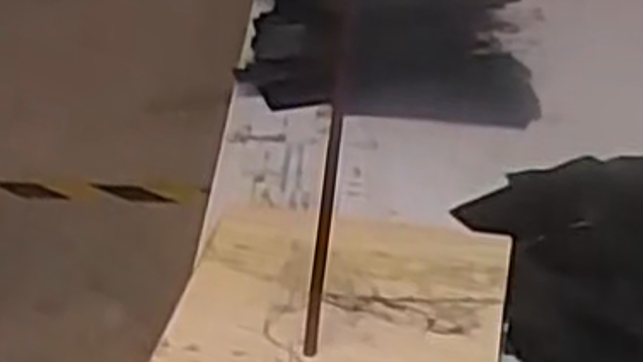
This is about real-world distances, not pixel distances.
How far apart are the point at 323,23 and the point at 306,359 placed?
409 millimetres

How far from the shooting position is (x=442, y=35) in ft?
3.25

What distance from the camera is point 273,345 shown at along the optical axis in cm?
64.2

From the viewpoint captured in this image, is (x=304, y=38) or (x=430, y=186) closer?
(x=430, y=186)

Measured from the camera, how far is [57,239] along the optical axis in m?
2.20

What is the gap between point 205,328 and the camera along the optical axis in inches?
25.63

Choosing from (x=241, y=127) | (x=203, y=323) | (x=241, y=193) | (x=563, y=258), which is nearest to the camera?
(x=203, y=323)

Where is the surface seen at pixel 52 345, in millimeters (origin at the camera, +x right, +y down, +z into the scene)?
(-468, 286, 1944)

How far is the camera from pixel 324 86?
0.91 m

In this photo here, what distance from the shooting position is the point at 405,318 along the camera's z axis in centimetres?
66.7

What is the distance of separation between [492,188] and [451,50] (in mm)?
188

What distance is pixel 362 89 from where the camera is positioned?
0.90 m

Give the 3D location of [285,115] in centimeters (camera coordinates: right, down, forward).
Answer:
(-2.9, -5.2, 91.8)

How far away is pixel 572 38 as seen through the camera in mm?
1073

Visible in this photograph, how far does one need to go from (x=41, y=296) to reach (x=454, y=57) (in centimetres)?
126.7

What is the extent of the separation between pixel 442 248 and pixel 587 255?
0.09 m

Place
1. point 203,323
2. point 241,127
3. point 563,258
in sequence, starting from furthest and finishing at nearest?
point 241,127 > point 563,258 > point 203,323

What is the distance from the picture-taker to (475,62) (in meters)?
0.97

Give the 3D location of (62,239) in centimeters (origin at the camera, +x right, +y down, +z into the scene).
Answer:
(-50.8, 11.5, 220.1)

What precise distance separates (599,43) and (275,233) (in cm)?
54.5

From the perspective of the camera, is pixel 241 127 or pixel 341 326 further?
pixel 241 127

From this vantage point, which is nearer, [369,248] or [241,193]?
[369,248]

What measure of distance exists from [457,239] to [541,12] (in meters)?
0.41
